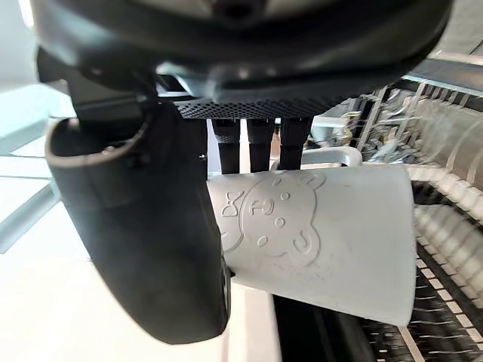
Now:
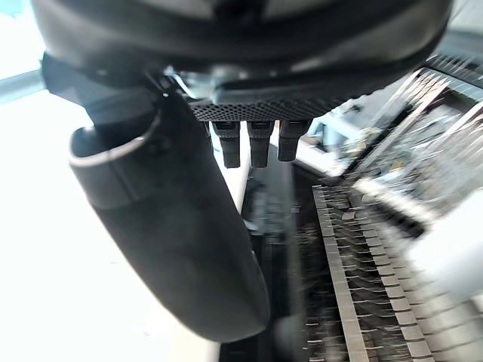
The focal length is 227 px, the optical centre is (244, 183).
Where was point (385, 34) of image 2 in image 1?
on the gripper
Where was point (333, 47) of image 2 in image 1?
on the gripper
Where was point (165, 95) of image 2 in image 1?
on the gripper
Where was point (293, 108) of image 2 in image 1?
on the gripper
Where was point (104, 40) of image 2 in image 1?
on the gripper
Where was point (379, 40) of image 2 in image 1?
on the gripper
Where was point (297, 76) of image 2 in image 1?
on the gripper
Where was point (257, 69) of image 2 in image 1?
on the gripper
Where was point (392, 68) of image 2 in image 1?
on the gripper
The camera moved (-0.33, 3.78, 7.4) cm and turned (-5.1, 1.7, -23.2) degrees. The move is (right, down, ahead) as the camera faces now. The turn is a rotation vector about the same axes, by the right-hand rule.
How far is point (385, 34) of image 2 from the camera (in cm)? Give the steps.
In image 1: it moves with the camera, so can't triangulate
Depth by eye ≈ 4.4 cm
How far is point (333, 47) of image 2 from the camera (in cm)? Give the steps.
In image 1: it moves with the camera, so can't triangulate
Depth by eye ≈ 4.5 cm
